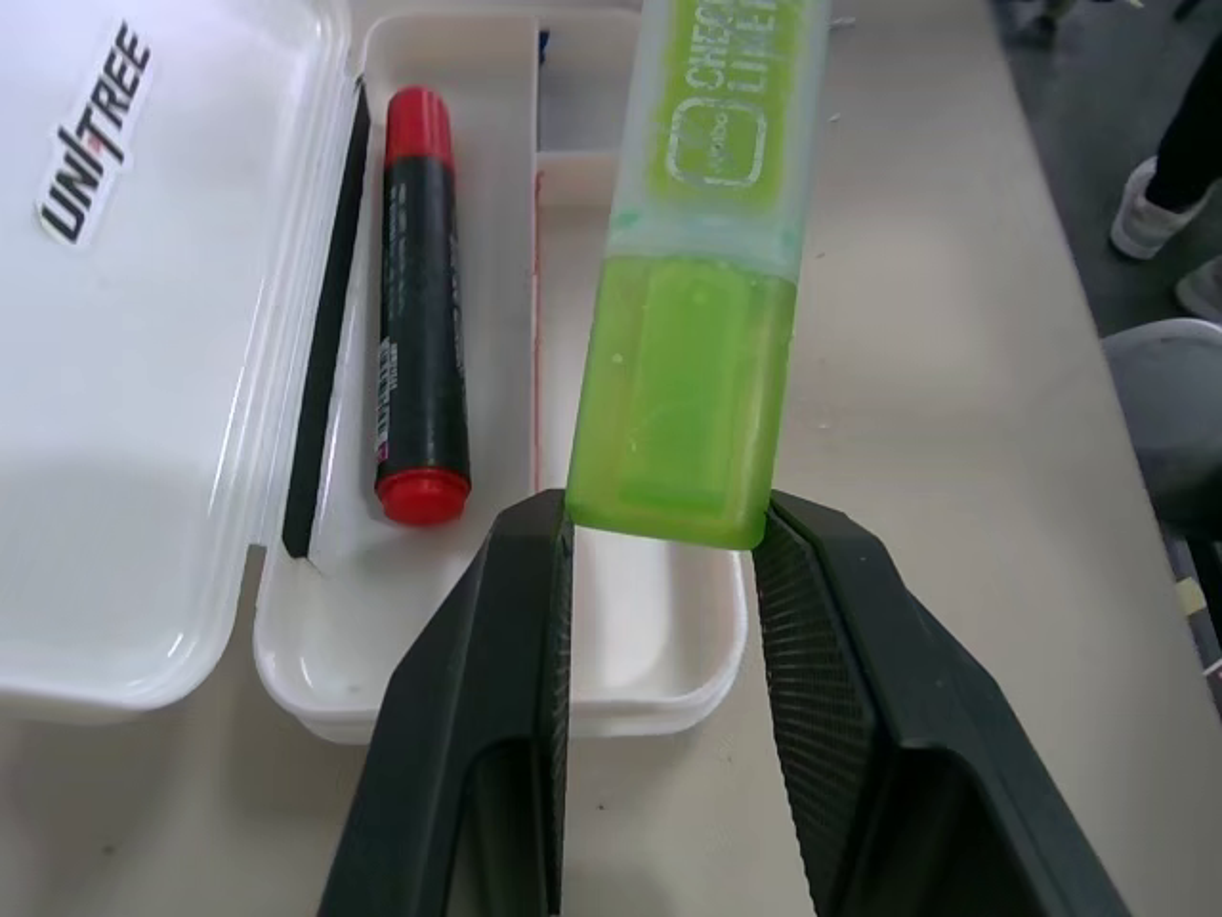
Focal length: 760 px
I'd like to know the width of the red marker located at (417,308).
~17 mm
